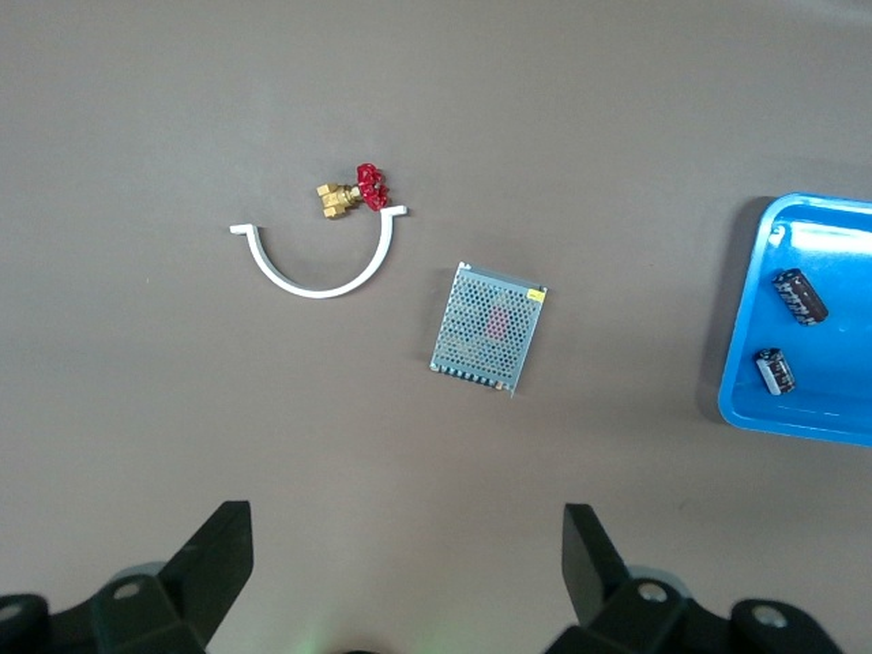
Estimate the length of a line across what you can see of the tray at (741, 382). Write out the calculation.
True size ≈ 26.7 cm
Opposite edges: (792, 436), (825, 196)
Apparent size = √((825 − 792)² + (436 − 196)²) = 242 px
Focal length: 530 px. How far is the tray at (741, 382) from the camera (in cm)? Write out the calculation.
Distance = focal length × true size / apparent size = 530 × 26.7 / 242 = 58.5 cm
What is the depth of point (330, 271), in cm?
61.6
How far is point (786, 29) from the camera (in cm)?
55.2
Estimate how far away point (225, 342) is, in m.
0.635
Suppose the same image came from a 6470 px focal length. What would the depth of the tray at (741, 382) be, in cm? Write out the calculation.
Distance = focal length × true size / apparent size = 6470 × 26.7 / 242 = 713.8 cm
